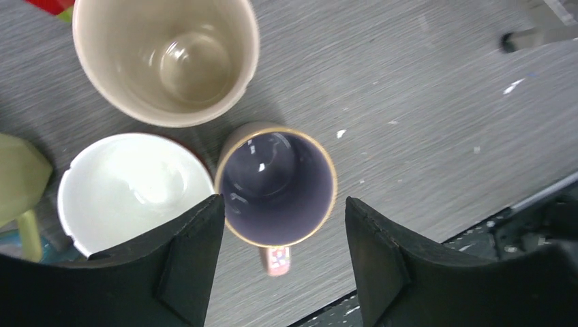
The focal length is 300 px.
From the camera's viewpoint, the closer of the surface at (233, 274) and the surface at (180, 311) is the surface at (180, 311).
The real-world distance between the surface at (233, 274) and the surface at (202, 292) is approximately 24 cm.
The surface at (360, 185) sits 35 cm from the camera.
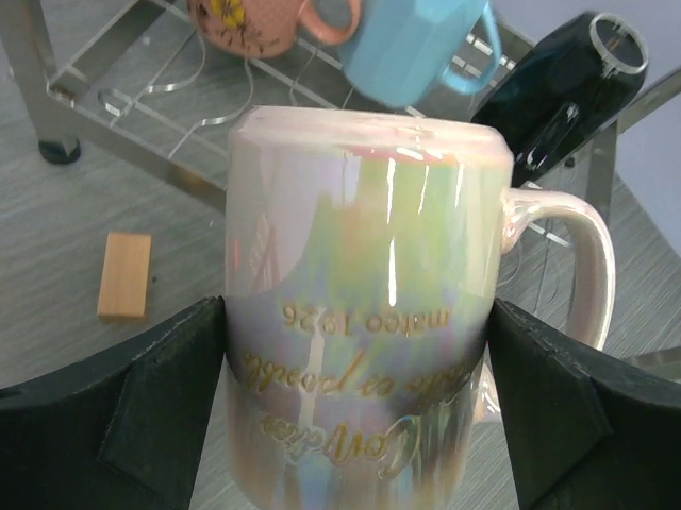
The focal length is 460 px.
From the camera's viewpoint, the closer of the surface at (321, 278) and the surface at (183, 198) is the surface at (321, 278).
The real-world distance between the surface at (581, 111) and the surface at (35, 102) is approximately 34 cm.
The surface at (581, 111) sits 30 cm from the camera.
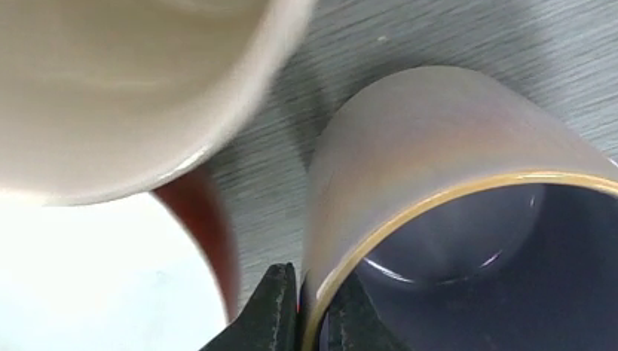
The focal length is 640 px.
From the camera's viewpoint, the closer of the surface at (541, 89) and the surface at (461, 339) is the surface at (461, 339).
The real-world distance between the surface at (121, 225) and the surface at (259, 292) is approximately 14 cm.
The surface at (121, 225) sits 25 cm from the camera.
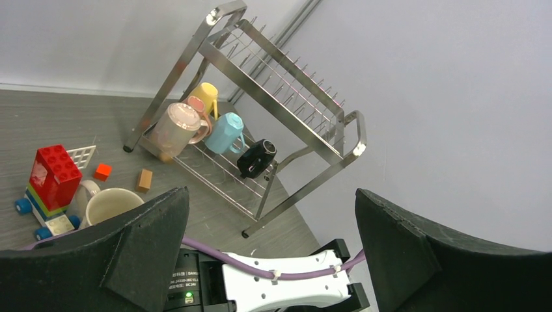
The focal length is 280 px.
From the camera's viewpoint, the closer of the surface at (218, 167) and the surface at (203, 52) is the surface at (203, 52).
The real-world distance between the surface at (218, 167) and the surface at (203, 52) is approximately 41 cm.
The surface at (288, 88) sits 102 cm from the camera.
